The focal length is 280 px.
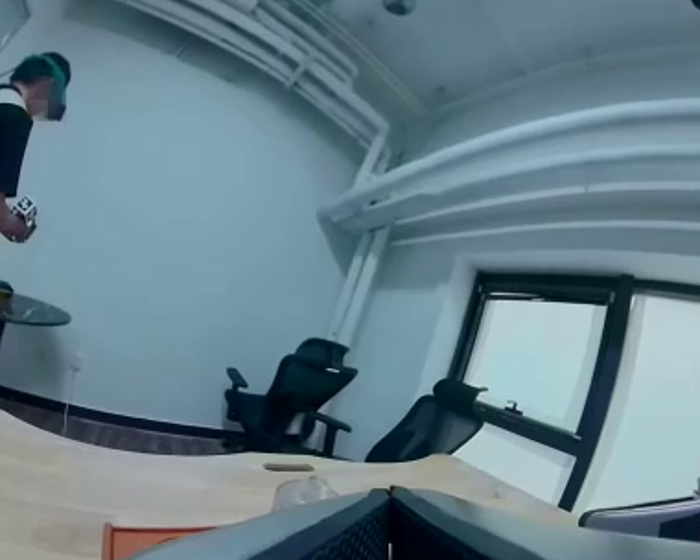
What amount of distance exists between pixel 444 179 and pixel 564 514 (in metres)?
1.647

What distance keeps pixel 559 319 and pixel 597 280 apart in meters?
0.301

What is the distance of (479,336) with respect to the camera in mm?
1673

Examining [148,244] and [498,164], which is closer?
[498,164]

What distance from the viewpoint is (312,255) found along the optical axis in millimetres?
2333

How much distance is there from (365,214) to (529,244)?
3.774 feet

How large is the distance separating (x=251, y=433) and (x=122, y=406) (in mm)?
989

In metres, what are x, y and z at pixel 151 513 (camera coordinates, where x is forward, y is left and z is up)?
(0.243, 0.273, -0.281)

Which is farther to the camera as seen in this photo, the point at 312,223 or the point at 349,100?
the point at 312,223

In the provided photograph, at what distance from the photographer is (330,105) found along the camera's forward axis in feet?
6.858

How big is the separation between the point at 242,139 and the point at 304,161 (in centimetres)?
51.6

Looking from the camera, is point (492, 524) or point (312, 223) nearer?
point (492, 524)

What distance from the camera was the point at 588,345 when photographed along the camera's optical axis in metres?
1.122

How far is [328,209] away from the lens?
2251 mm

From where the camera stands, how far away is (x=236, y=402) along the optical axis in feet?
5.106

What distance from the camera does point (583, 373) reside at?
3.557 feet

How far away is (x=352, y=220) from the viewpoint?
2254mm

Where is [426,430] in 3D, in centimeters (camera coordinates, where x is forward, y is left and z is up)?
(118.1, -37.0, -71.9)

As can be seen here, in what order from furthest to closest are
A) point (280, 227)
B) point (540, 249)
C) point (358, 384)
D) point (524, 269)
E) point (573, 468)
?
point (280, 227), point (358, 384), point (524, 269), point (540, 249), point (573, 468)

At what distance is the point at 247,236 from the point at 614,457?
101.22 inches

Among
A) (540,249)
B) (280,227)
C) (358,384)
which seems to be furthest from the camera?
(280,227)

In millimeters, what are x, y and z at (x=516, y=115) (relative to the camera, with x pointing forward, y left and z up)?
(1701, -1097, 1206)

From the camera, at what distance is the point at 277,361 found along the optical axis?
209.8cm
